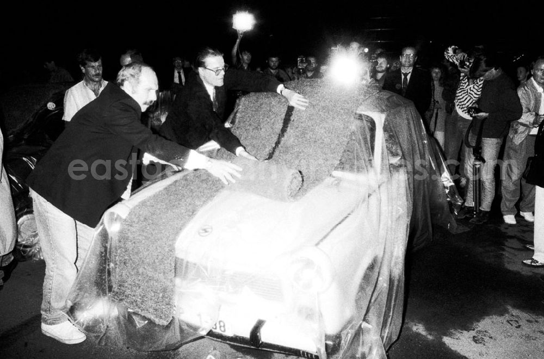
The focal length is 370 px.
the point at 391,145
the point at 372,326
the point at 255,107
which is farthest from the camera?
the point at 255,107

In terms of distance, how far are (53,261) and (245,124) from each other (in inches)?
73.3

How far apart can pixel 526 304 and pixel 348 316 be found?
201 centimetres

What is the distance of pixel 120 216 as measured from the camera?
2.39m

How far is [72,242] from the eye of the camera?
262 cm

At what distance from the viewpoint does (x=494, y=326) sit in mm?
2812

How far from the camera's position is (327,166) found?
9.09 feet

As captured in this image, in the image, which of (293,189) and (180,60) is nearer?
(293,189)

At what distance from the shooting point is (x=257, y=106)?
135 inches

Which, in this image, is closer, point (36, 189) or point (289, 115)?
point (36, 189)

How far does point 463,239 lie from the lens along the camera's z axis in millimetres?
4266

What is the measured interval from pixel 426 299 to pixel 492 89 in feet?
8.94

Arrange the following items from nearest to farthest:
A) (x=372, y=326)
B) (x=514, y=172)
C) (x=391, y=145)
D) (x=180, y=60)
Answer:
(x=372, y=326)
(x=391, y=145)
(x=514, y=172)
(x=180, y=60)

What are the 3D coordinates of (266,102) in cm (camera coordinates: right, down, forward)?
(-5, -71, 339)

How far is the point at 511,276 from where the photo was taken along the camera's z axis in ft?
11.5

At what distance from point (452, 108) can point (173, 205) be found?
14.7 ft

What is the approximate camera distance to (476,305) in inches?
121

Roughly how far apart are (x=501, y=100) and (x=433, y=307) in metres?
2.69

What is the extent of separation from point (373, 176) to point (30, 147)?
364cm

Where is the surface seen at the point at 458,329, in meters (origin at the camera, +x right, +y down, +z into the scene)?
(1.41, 1.13, 2.78)

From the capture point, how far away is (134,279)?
7.45ft

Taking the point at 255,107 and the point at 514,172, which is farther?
the point at 514,172

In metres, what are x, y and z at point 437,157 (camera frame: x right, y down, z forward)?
(1.59, -0.21, 3.55)
